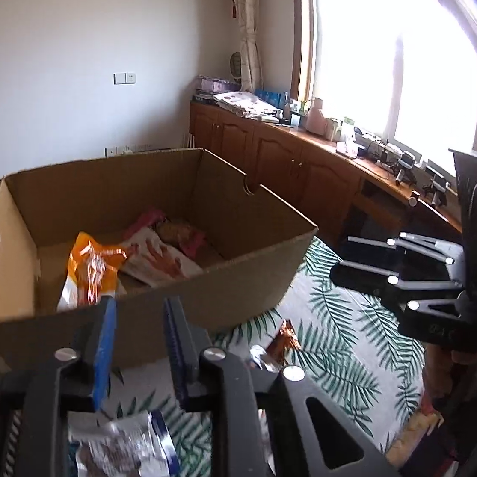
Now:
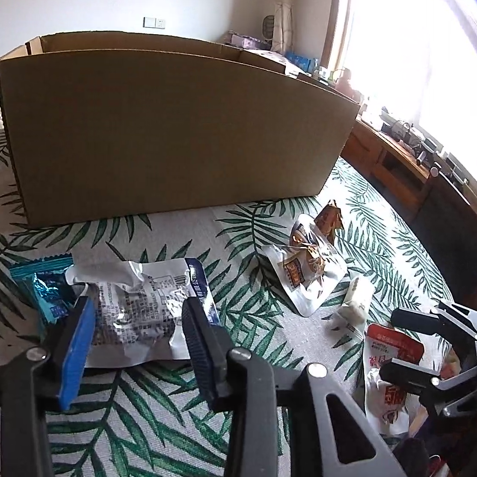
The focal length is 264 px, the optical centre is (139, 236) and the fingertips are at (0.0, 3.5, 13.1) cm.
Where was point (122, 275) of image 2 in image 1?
[103, 434]
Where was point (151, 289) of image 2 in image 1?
[123, 443]
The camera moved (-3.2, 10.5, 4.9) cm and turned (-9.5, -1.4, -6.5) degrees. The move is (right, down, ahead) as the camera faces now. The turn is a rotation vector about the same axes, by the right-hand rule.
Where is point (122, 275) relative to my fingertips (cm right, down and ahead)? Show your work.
Same point in image 1: (103, 434)
Lens distortion: too large to triangulate
Depth by eye ≈ 14.3 cm
Right of the camera = (x − centre x) × depth / focal length = (122 − 139) × 14.3 / 264 = -0.9 cm
Down from the camera = (y − centre y) × depth / focal length = (275 − 236) × 14.3 / 264 = 2.1 cm
From the fingertips = (right, down, depth) − fingertips = (-0.9, 2.1, 14.3) − (0.0, 3.5, 13.1) = (-0.9, -1.4, 1.2) cm
Would the fingertips close on that exact spot? no
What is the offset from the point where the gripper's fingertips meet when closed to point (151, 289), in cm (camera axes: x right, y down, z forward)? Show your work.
Same point in image 1: (123, 443)
Lens distortion: too large to triangulate
Depth by eye ≈ 13.9 cm
Right of the camera = (x − centre x) × depth / focal length = (151 − 139) × 13.9 / 264 = 0.6 cm
Down from the camera = (y − centre y) × depth / focal length = (289 − 236) × 13.9 / 264 = 2.8 cm
From the fingertips = (right, down, depth) − fingertips = (0.6, 2.8, 13.9) − (0.0, 3.5, 13.1) = (0.6, -0.7, 0.8) cm
Would the fingertips close on that exact spot? maybe
